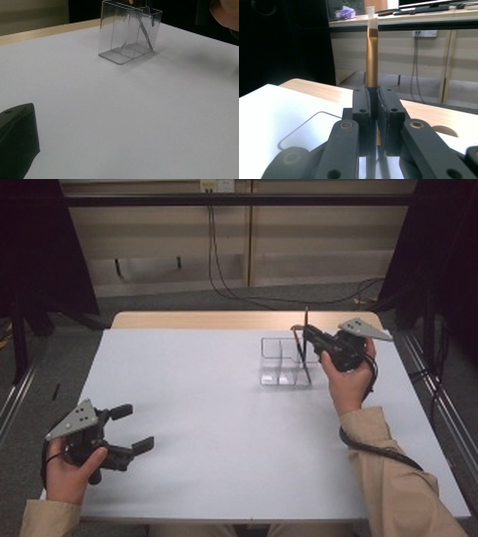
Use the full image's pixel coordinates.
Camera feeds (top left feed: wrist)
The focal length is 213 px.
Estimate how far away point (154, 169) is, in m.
0.208
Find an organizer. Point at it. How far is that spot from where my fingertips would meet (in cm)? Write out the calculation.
Where the fingertips would meet: at (137, 111), depth ≈ 11.4 cm
Organizer: at (126, 33), depth ≈ 36.4 cm
Forward = object depth - fingertip depth = 36.4 - 11.4 = 25.0 cm
Right of the fingertips ≈ 0.4 cm
Down from the fingertips ≈ -11.6 cm
Distance = sqrt(forward^2 + right^2 + down^2) = sqrt(25.0^2 + 0.4^2 + (-11.6)^2) = 27.6 cm
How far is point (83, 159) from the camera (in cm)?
20.6
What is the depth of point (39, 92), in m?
0.288
